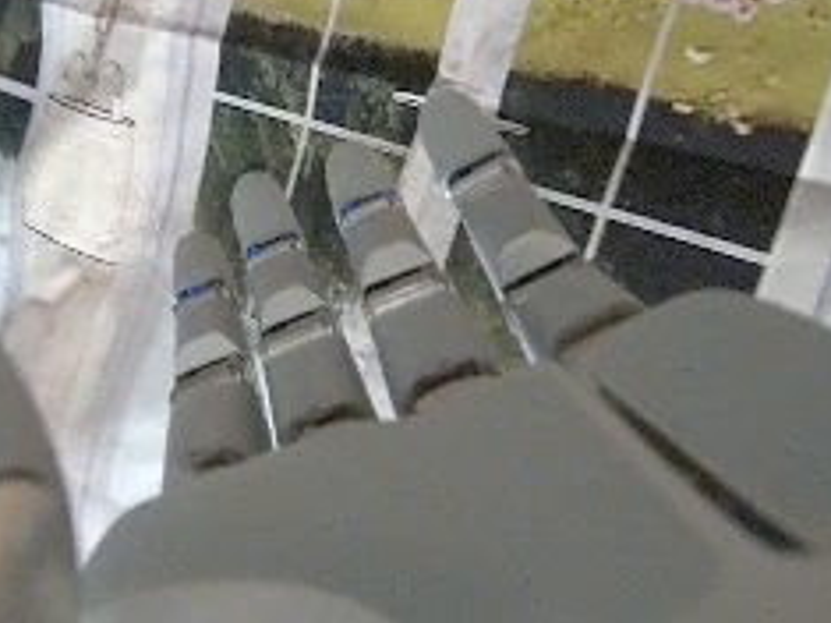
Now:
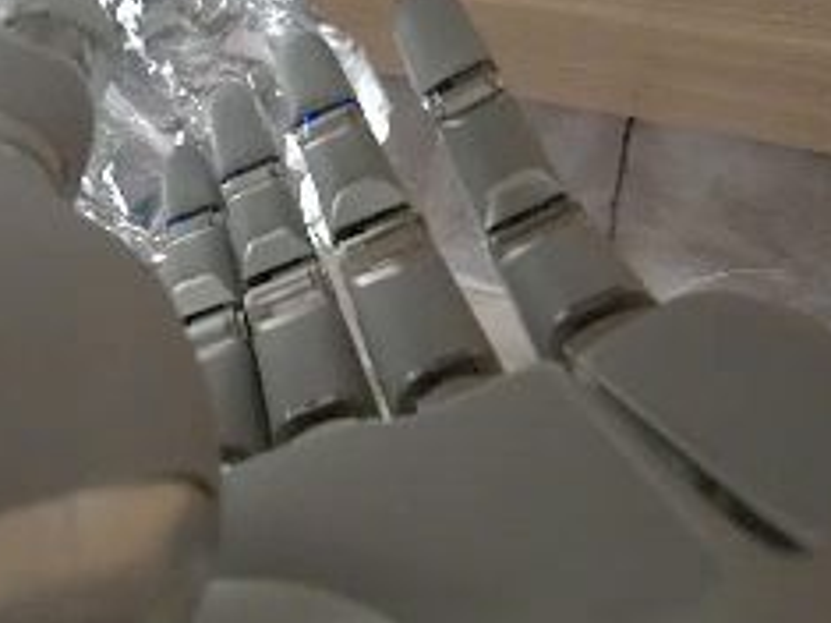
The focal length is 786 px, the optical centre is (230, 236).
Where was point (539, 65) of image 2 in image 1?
out of view
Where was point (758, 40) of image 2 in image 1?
out of view
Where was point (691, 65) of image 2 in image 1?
out of view
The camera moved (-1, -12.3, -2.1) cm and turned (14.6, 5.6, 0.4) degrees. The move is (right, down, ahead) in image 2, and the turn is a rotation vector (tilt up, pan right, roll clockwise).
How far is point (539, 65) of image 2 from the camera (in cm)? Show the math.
Same point in image 1: out of view, so can't triangulate
Depth by eye ≈ 42.1 cm
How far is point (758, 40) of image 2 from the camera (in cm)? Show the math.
Same point in image 1: out of view, so can't triangulate
Depth by eye ≈ 30.9 cm
